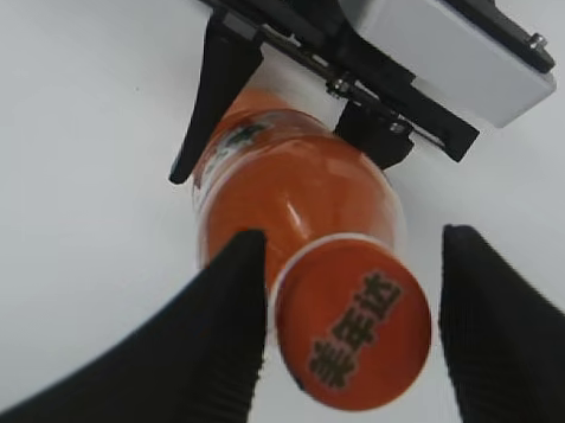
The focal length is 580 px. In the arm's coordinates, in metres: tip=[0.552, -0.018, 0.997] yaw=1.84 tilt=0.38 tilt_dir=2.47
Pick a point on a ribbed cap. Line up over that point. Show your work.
Ribbed cap: at (352, 337)
Where the gripper would land: (358, 275)
Gap right in the image ≈ -0.006 m
Gap up in the image ≈ -0.004 m
Image right, in the arm's axes = (cos(yaw), sin(yaw)) = (cos(1.84), sin(1.84)) = (-0.266, 0.964)
Image up, in the arm's axes = (-sin(yaw), cos(yaw)) = (-0.964, -0.266)
Move = gap right × image right + gap up × image up = -0.006 × (-0.266, 0.964) + (-0.004) × (-0.964, -0.266) = (0.005, -0.005) m
Target = tip + move = (0.552, -0.018) + (0.005, -0.005) = (0.557, -0.023) m
Length of the move = √(0.005² + (-0.005)²) = 0.007 m
Lined up before moving (within 0.02 m)? 0.007 < 0.02, so yes
